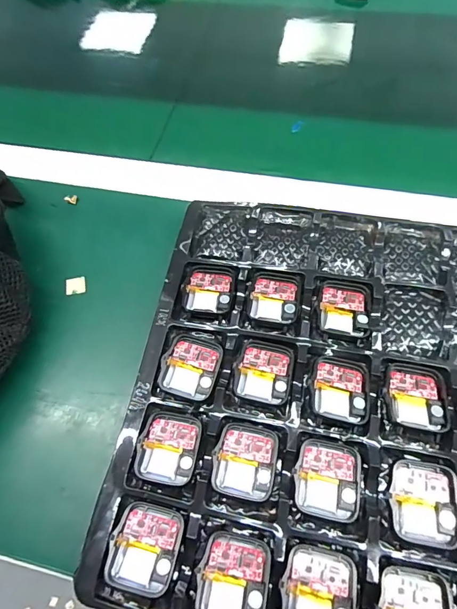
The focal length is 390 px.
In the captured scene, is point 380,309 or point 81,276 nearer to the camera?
point 380,309

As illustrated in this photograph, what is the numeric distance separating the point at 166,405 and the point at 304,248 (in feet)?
0.53

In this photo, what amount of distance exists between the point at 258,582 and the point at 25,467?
0.558 feet

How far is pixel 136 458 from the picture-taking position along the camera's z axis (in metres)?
0.24

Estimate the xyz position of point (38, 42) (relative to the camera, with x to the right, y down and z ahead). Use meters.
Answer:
(-0.715, -0.988, 1.481)

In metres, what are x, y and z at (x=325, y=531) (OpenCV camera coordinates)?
(0.056, 0.131, 0.228)

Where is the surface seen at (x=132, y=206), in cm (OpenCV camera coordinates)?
(-9.2, -9.5, 38.0)

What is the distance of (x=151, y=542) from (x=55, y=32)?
1905mm

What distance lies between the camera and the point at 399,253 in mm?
304

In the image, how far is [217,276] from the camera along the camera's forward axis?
304mm

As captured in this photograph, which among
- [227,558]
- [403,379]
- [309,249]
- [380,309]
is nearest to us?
[227,558]

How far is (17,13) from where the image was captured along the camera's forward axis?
130.7cm

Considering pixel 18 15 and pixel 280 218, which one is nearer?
pixel 280 218

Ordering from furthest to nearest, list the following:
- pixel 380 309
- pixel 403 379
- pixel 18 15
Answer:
pixel 18 15 → pixel 380 309 → pixel 403 379

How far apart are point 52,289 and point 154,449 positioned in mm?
156

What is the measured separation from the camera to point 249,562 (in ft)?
0.72

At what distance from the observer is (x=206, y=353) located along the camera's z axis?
0.27m

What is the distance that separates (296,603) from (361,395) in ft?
0.40

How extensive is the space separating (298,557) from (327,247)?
0.21 metres

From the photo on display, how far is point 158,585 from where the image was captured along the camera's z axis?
0.707 ft

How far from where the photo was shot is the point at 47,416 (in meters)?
0.28

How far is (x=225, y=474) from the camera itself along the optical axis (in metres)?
0.24
